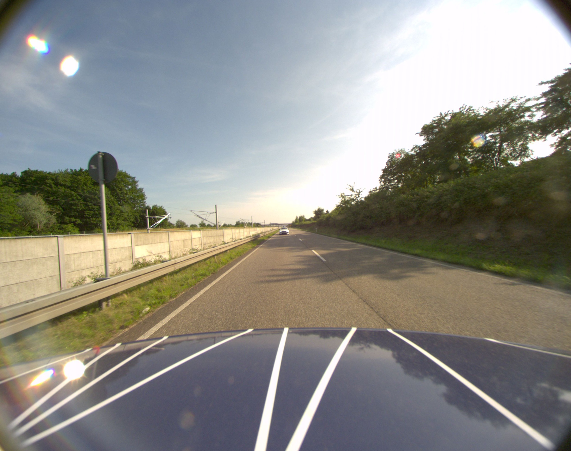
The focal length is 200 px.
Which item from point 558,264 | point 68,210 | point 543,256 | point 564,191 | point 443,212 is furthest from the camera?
point 68,210

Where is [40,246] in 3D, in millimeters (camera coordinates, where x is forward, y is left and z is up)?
(9897, 12163, -929)

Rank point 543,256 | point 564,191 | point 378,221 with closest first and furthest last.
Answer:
point 543,256, point 564,191, point 378,221

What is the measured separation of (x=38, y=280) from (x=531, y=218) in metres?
24.1

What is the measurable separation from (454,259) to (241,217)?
7176 centimetres

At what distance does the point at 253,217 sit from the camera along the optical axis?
75.8m

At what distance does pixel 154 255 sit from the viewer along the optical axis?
1826 centimetres

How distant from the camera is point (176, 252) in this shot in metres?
22.1

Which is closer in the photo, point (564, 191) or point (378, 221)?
point (564, 191)

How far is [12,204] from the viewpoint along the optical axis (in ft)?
131

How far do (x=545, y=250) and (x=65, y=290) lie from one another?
2182 cm

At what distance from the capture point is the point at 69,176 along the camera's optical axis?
5554 centimetres

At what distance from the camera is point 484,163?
22.9 metres

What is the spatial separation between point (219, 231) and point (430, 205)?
91.4 feet

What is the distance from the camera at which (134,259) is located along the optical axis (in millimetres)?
15858

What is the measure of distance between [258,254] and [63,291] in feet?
34.6

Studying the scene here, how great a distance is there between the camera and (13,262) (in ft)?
29.2

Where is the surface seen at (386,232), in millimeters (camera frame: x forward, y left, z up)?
(20454, -10189, -459)

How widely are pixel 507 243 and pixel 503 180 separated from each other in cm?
583

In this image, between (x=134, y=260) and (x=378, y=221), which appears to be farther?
(x=378, y=221)

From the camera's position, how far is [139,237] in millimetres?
16608

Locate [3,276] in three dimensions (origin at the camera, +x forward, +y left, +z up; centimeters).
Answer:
(857, 1210, -207)

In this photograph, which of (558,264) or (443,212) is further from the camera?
(443,212)
